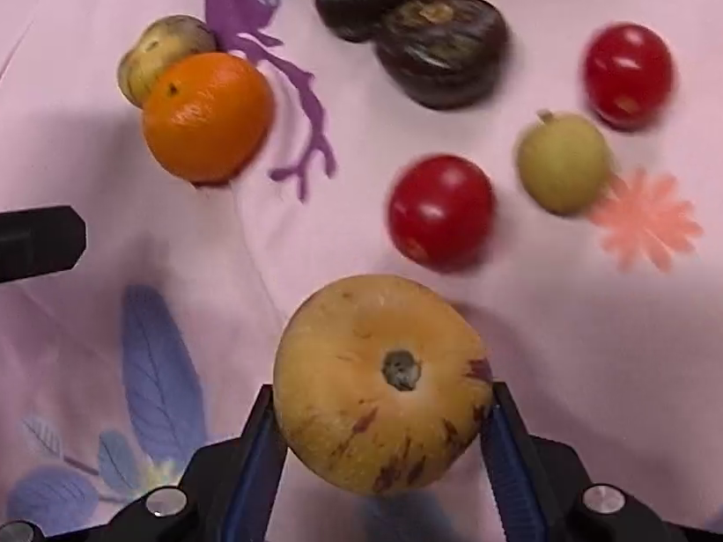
> In a mirror-image copy of the picture, is the brown fruit at <382, 379> farther right than the orange at <206, 117>?
no
> Someone told to hand over the left one of the orange at <206, 117> and the brown fruit at <382, 379>, as seen in this photo, gives the orange at <206, 117>. Was that wrong?
no
> Suppose a laser rangefinder on the camera measures both. Which reflection returns later, the orange at <206, 117> or the brown fruit at <382, 379>?
the orange
